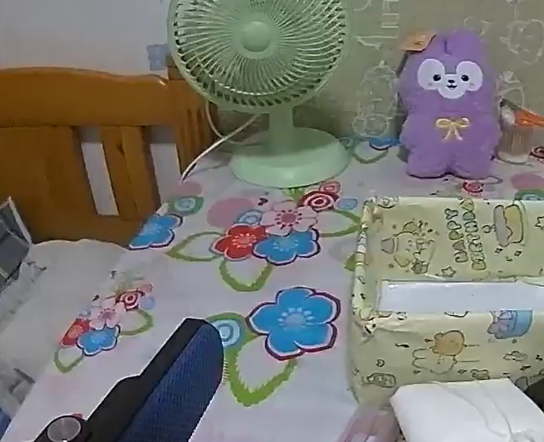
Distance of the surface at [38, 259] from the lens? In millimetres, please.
774 mm
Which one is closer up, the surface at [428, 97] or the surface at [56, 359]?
the surface at [56, 359]
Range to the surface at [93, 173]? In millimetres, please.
965 mm
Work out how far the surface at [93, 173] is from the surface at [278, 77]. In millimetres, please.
547 mm
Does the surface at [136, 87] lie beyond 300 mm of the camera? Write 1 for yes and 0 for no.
1
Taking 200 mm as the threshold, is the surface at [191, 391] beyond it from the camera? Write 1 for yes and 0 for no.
0
